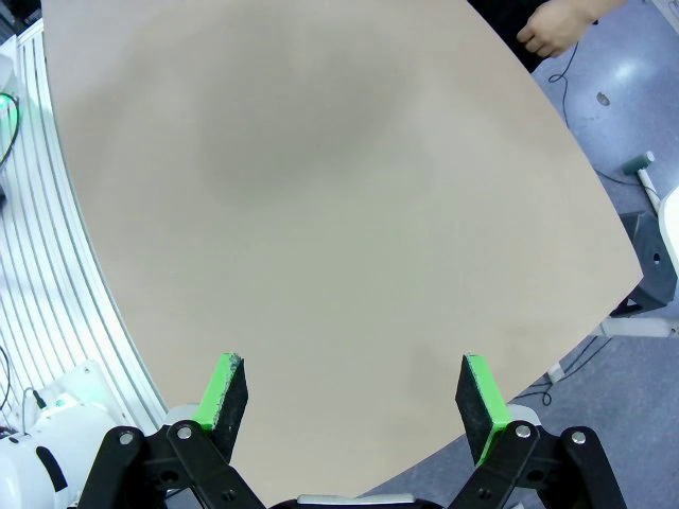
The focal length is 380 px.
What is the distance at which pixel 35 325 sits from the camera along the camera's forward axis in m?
0.50

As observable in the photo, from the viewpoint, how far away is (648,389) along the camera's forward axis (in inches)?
50.85

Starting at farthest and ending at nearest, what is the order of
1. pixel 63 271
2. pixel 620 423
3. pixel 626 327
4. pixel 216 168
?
pixel 620 423 → pixel 626 327 → pixel 63 271 → pixel 216 168

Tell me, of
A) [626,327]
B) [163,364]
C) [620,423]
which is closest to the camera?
[163,364]

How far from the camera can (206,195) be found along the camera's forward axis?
15.54 inches

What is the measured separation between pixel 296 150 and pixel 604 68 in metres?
2.02

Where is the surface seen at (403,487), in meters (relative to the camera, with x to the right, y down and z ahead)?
(0.226, 0.802, 1.187)

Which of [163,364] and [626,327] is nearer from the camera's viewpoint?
[163,364]

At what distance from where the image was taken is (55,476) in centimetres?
30.7

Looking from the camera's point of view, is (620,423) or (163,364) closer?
(163,364)

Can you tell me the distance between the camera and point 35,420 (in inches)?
17.30

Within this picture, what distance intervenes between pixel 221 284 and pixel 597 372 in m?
1.55

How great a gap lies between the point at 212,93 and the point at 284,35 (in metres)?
0.12

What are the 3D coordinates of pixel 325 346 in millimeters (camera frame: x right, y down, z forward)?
(-15, 85, 382)

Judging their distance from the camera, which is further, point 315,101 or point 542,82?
point 542,82

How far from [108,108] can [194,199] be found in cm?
19.2

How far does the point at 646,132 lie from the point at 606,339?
113.7cm

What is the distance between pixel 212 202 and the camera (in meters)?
0.39

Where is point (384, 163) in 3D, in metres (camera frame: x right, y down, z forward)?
(0.049, -0.108, 0.409)

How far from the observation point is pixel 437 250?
15.74 inches

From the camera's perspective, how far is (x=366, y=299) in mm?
390

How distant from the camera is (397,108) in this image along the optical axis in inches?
16.48

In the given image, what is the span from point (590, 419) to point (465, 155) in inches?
57.41
